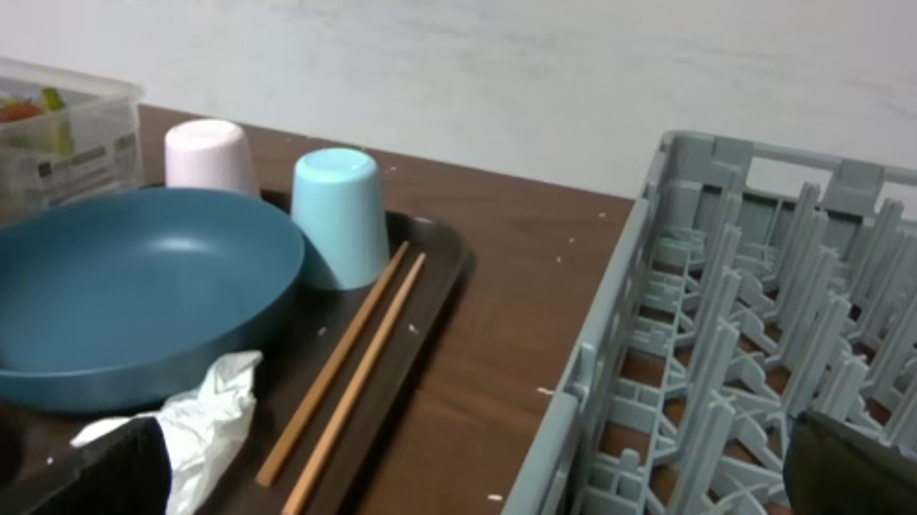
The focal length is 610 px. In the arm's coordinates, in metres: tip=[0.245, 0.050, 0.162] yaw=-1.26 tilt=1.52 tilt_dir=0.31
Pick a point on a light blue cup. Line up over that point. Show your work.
Light blue cup: pixel (339, 212)
Spot straight below the gripper: below the picture
Offset right in the picture ≈ -0.094 m
Offset up in the picture ≈ 0.301 m
Picture right, in the arm's axes = (cos(yaw), sin(yaw)) = (cos(-1.26), sin(-1.26)) = (0.306, -0.952)
Picture up, in the arm's axes = (-sin(yaw), cos(yaw)) = (0.952, 0.306)
Move = offset right · picture right + offset up · picture up = -0.094 · (0.306, -0.952) + 0.301 · (0.952, 0.306) = (0.258, 0.182) m
Target = tip + move = (0.245, 0.050) + (0.258, 0.182) = (0.503, 0.232) m
Length of the move = √(0.258² + 0.182²) = 0.316 m
Lined up before moving (within 0.02 m)? 0.316 ≥ 0.02, so no
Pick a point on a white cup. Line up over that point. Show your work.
White cup: pixel (207, 144)
Spot straight below the gripper: below the picture
Offset right in the picture ≈ -0.201 m
Offset up in the picture ≈ 0.355 m
Picture right, in the arm's axes = (cos(yaw), sin(yaw)) = (cos(-1.26), sin(-1.26)) = (0.306, -0.952)
Picture up, in the arm's axes = (-sin(yaw), cos(yaw)) = (0.952, 0.306)
Move = offset right · picture right + offset up · picture up = -0.201 · (0.306, -0.952) + 0.355 · (0.952, 0.306) = (0.276, 0.300) m
Target = tip + move = (0.245, 0.050) + (0.276, 0.300) = (0.521, 0.350) m
Length of the move = √(0.276² + 0.300²) = 0.408 m
Lined up before moving (within 0.02 m)? 0.408 ≥ 0.02, so no
